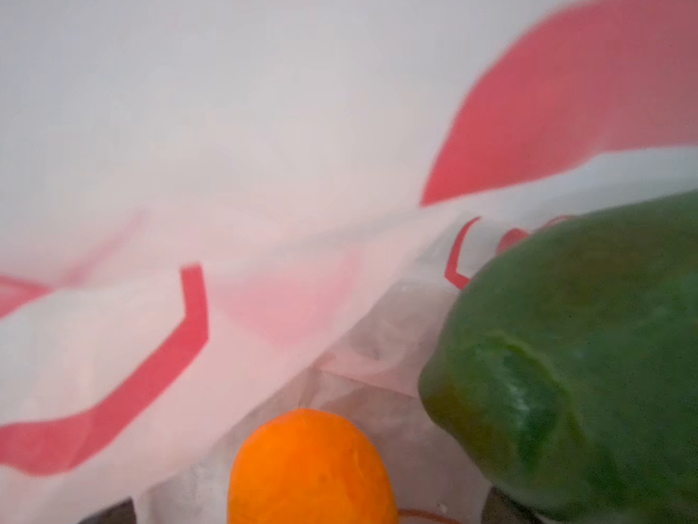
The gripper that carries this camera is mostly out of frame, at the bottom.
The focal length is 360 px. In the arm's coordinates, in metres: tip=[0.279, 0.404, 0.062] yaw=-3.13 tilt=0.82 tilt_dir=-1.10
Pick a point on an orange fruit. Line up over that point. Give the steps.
Orange fruit: pixel (311, 517)
Going straight down, the gripper lands at: (305, 506)
Gap right in the image ≈ 0.003 m
Gap up in the image ≈ -0.002 m
Image right, in the arm's axes = (cos(yaw), sin(yaw)) = (cos(-3.13), sin(-3.13)) = (-1.000, -0.012)
Image up, in the arm's axes = (-sin(yaw), cos(yaw)) = (0.012, -1.000)
Move = gap right × image right + gap up × image up = 0.003 × (-1.000, -0.012) + (-0.002) × (0.012, -1.000) = (-0.003, 0.002) m
Target = tip + move = (0.279, 0.404) + (-0.003, 0.002) = (0.276, 0.406) m
Length of the move = √((-0.003)² + 0.002²) = 0.004 m
Lined up to begin with (within 0.02 m)? 0.004 < 0.02, so yes
